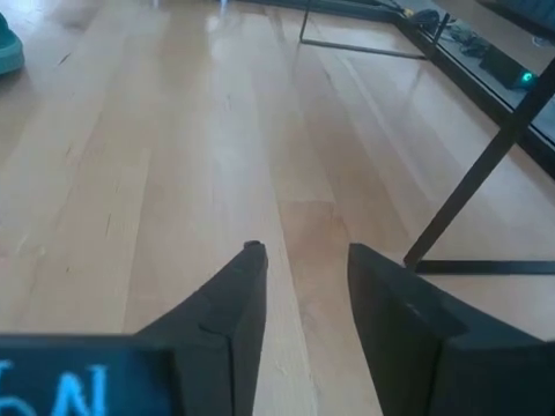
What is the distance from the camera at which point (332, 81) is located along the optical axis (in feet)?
1.490

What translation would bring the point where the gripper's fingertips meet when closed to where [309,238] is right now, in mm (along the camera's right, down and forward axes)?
(13, 3, 149)

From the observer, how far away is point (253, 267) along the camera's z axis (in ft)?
0.293

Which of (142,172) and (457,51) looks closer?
(142,172)

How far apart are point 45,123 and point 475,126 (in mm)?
440

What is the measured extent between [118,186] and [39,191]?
49mm

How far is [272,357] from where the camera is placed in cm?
19.1

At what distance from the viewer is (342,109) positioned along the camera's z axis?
0.406 metres

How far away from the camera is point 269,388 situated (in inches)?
7.06

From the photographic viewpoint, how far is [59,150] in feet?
0.904

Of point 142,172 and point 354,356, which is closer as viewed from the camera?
point 354,356

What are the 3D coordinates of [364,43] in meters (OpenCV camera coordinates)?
(0.135, -0.256, 0.580)

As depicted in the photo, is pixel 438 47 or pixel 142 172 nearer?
pixel 142 172

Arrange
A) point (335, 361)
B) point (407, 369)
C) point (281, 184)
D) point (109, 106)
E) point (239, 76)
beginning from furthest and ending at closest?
1. point (239, 76)
2. point (109, 106)
3. point (281, 184)
4. point (335, 361)
5. point (407, 369)

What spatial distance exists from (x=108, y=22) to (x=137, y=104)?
208mm

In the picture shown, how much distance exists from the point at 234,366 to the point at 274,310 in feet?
0.477

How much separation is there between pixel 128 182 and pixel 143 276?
0.085 meters

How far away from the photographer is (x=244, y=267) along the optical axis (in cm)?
8.9

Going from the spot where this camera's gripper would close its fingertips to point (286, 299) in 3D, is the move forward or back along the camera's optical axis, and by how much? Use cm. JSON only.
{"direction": "forward", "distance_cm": 10.9}

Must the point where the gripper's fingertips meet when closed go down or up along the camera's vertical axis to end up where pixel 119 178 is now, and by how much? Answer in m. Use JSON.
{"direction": "up", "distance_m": 0.040}

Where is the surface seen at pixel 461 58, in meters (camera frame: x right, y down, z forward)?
(0.263, -0.214, 0.533)

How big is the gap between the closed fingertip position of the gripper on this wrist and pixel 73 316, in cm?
14.1

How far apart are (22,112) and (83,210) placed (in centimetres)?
13.3

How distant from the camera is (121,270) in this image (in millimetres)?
211

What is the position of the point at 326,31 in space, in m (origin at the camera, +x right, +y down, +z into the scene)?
(0.078, -0.279, 0.590)

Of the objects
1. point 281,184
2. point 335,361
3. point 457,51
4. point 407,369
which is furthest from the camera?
point 457,51

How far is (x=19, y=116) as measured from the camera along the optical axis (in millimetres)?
296
